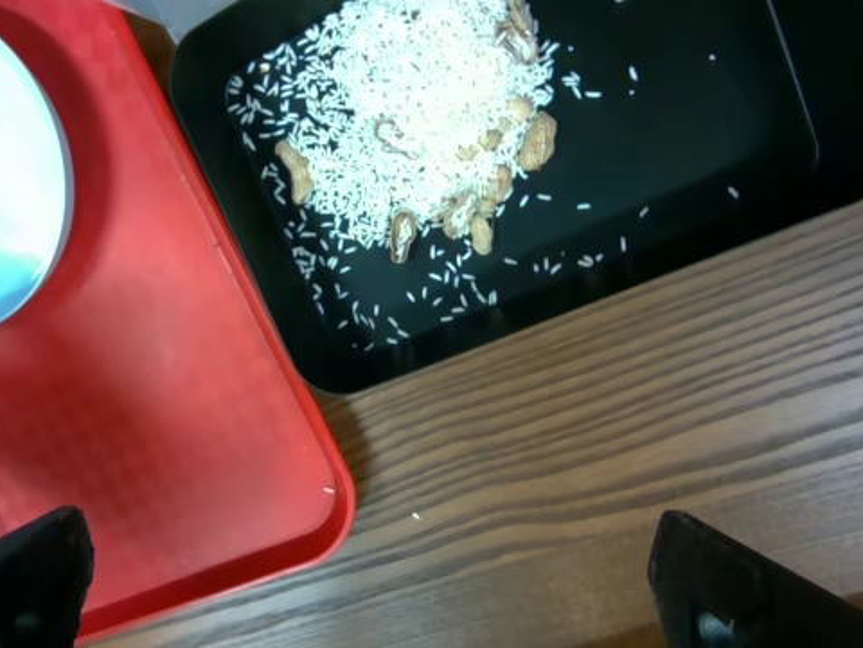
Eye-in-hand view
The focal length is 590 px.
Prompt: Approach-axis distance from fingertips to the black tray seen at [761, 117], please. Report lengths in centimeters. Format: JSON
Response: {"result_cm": 20.6}

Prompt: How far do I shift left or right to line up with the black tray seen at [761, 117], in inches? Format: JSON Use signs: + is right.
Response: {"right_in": 6.9}

